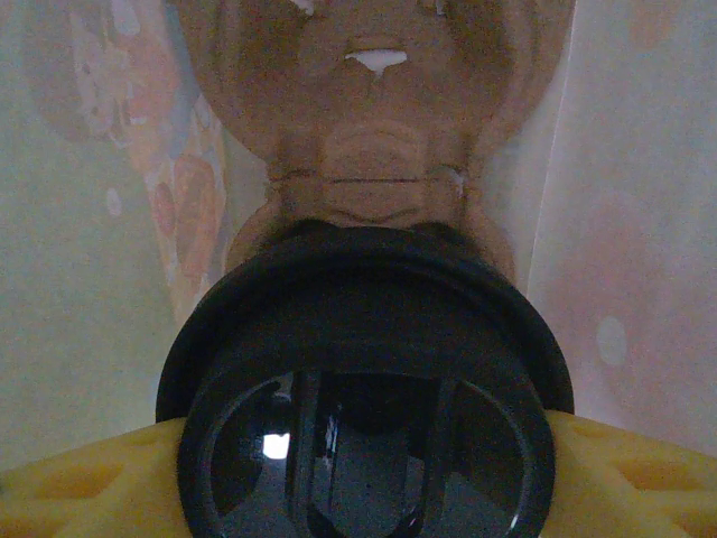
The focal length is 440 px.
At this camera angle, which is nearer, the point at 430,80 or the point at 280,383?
the point at 280,383

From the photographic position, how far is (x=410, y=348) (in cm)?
7.2

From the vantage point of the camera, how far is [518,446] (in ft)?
0.260

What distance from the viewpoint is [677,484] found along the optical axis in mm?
67

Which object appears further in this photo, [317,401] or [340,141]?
[340,141]

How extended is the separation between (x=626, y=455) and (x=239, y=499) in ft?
0.224

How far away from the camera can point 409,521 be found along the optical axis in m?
0.085

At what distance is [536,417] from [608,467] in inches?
0.52

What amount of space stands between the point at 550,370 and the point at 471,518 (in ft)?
0.113

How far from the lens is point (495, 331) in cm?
8.6

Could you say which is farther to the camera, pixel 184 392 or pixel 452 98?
pixel 452 98

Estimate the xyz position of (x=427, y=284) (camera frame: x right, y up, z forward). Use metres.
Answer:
(0.014, -0.003, 0.088)

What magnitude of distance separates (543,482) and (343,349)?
0.148 ft

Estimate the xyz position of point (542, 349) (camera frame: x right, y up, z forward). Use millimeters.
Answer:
(39, -17, 92)

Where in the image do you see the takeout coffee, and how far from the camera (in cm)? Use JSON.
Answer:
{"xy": [364, 370], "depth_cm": 7.3}

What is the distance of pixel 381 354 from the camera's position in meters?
0.072

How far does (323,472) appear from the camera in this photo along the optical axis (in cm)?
8.2

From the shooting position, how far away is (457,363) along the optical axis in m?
0.073
